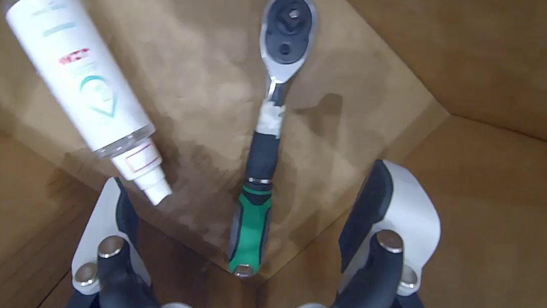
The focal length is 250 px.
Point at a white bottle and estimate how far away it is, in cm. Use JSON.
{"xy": [47, 16], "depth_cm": 11.3}
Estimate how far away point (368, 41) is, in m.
0.147
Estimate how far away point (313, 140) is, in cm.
17.4
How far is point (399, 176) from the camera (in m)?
0.087
